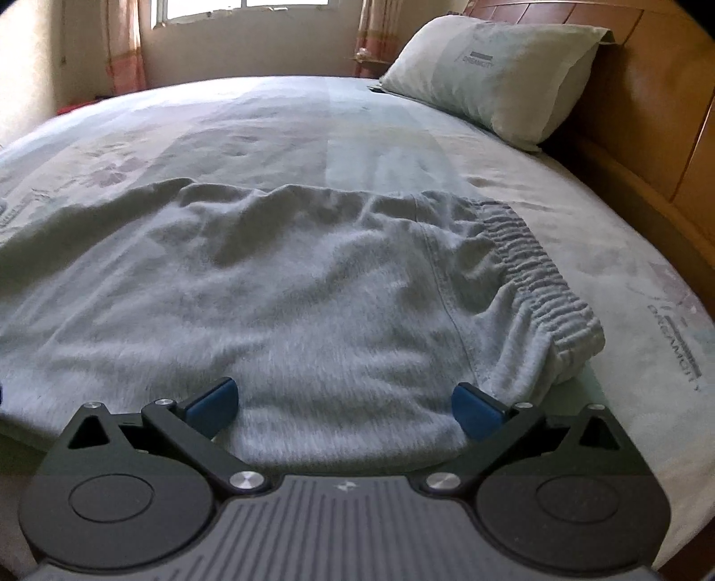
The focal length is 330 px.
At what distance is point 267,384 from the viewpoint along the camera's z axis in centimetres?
15.2

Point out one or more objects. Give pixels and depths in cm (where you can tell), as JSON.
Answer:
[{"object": "curtained window", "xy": [241, 9]}, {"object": "pale pillow", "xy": [496, 67], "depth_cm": 49.7}]

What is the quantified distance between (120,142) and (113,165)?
0.437ft

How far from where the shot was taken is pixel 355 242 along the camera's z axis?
0.21m

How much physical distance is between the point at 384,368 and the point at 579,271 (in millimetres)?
219

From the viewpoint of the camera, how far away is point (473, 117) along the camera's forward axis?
2.014 ft

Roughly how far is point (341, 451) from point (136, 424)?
0.09 metres

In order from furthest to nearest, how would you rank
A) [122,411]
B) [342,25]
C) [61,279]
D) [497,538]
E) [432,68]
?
1. [342,25]
2. [432,68]
3. [61,279]
4. [122,411]
5. [497,538]

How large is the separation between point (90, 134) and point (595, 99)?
109.0 centimetres

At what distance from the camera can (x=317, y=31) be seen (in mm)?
1726

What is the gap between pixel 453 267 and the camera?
0.20 meters

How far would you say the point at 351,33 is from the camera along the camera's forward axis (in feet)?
5.74

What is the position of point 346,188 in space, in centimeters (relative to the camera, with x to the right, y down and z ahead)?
(-0.1, -11.8, 31.6)

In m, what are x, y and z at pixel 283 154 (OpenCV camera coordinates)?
(-0.080, -0.188, 0.376)

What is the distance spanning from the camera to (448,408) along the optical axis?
0.491 ft

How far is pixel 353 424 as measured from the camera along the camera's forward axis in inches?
5.64

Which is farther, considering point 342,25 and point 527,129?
point 342,25

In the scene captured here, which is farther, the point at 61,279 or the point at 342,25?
the point at 342,25
